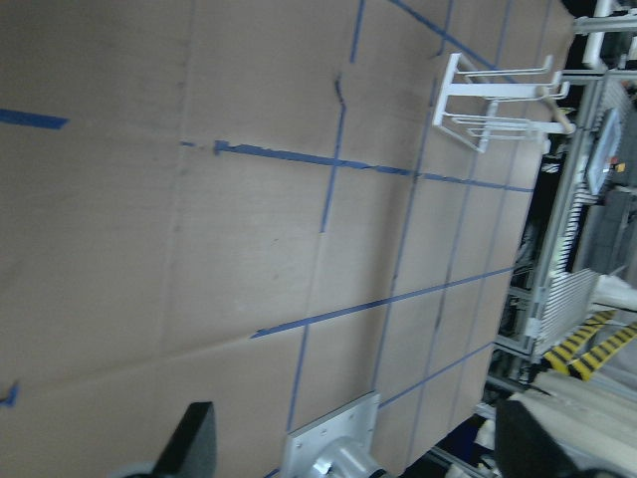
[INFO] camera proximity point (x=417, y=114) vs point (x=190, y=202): point (x=190, y=202)
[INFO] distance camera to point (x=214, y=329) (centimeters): 56
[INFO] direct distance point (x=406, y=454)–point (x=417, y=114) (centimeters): 82
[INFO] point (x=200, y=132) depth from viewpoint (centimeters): 48
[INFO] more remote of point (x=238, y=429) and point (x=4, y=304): point (x=238, y=429)
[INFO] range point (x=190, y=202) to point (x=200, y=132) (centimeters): 7
